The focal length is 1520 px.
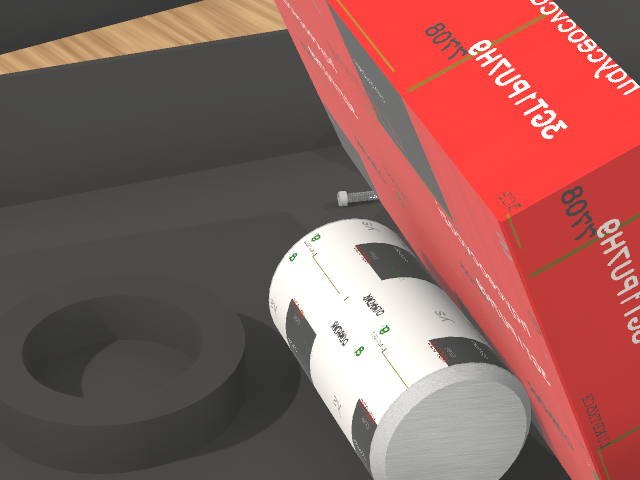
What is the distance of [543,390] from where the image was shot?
0.521 metres

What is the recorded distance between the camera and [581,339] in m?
0.461

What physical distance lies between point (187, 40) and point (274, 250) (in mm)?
274

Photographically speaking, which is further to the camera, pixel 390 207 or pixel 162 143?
pixel 162 143

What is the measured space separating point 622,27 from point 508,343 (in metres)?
0.384

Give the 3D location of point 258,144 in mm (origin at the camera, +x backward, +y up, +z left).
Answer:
(-827, 52, 33)

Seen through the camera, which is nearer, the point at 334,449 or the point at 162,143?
the point at 334,449

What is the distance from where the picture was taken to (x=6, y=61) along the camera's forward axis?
0.956 meters

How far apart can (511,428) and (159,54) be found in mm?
308

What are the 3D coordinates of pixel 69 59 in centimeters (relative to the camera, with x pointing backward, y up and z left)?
(-95.8, 11.4, 15.8)

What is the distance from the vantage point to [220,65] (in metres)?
0.796

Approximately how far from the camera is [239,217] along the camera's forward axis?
0.779 meters

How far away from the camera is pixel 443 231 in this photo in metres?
0.551

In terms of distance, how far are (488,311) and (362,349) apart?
0.178 feet

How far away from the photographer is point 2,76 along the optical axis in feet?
2.486

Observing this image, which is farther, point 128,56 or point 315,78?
point 128,56

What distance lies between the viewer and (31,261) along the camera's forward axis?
29.29 inches
